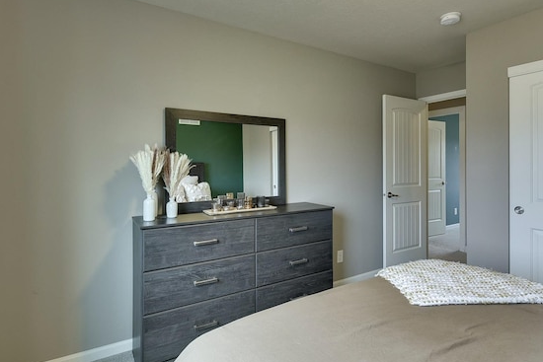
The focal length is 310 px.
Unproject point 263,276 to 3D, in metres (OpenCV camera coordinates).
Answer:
(-0.06, 0.68, 2.23)

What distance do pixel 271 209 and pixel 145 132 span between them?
43.8 inches

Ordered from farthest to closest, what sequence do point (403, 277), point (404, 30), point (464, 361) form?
1. point (404, 30)
2. point (403, 277)
3. point (464, 361)

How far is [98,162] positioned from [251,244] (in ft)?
3.84

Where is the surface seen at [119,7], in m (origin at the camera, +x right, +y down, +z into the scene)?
(-1.05, -1.20, 2.13)

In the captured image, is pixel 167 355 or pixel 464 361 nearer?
pixel 464 361

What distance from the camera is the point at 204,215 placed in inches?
88.4

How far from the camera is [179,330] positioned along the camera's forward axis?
193cm

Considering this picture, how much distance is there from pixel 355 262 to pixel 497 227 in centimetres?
135

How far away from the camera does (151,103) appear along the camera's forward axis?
88.4 inches

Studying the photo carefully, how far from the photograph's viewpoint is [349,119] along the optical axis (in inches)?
131

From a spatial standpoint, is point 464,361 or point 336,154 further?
point 336,154

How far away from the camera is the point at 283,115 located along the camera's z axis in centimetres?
287

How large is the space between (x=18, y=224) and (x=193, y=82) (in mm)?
1466

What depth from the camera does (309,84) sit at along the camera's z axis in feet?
9.93

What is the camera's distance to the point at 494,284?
4.43 feet

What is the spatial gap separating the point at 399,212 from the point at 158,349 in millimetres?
2777

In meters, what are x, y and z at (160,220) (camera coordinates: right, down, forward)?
(-0.72, 0.26, 2.04)

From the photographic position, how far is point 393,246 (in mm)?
3483

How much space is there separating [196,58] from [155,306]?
180cm

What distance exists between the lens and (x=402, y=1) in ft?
7.15

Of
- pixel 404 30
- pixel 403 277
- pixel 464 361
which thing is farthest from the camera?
pixel 404 30

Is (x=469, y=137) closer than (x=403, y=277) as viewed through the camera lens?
No
